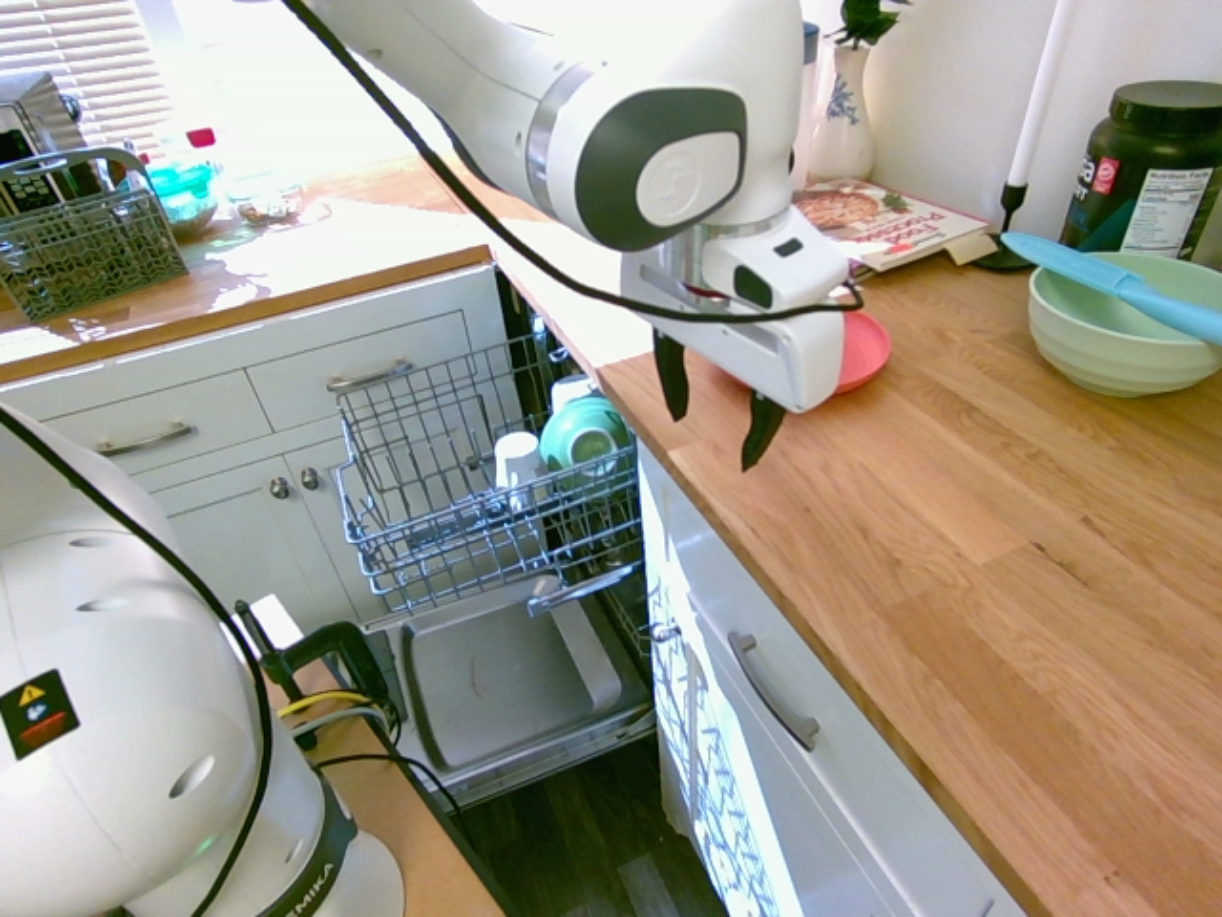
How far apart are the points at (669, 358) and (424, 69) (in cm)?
29.8
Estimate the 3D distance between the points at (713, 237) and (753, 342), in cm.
8.4
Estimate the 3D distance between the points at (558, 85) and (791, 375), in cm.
23.4
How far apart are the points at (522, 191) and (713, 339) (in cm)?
18.4
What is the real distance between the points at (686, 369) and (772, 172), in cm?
21.0
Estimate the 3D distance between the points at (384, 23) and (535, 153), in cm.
9.5
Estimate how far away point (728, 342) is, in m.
0.543
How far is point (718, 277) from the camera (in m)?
0.487
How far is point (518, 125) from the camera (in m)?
0.415
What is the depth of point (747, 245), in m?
0.471
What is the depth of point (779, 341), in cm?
49.9
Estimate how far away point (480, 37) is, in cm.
41.7
